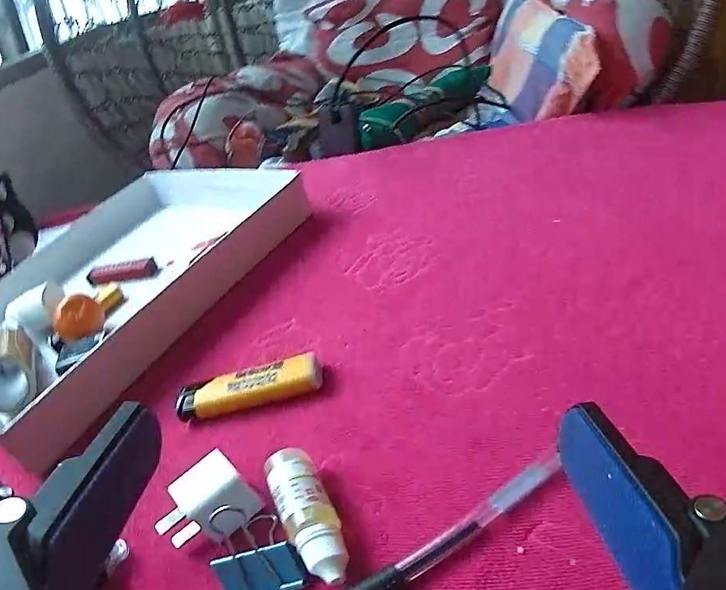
camera distance difference the surface at (309,193) vs the surface at (336,273) - 12.1 cm
camera distance difference the surface at (306,47) vs the surface at (9,231) - 36.8 cm
camera distance difference the surface at (224,39) vs the surface at (711,298) - 64.5 cm
range to the surface at (697,33) - 35.7 cm
direct distance the surface at (306,47)–the surface at (224,39) - 17.4 cm
